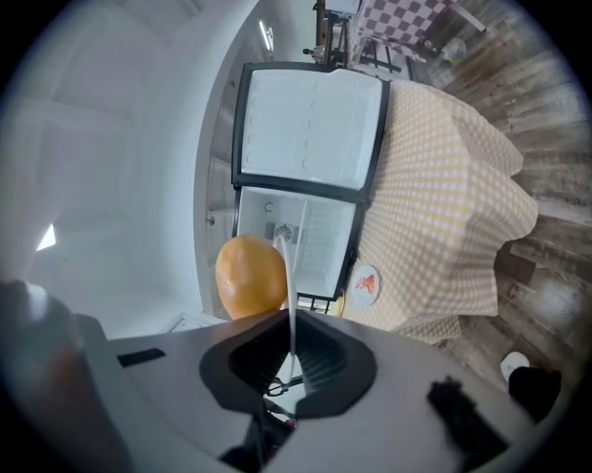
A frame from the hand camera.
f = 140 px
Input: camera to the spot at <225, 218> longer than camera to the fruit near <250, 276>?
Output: yep
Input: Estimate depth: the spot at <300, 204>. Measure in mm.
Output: 702 mm
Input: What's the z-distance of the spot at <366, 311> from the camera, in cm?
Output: 38.0 cm
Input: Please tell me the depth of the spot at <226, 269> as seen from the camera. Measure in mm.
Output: 114 mm
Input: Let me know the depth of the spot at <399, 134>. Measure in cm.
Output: 29.4 cm
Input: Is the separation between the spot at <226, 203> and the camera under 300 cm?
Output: nope
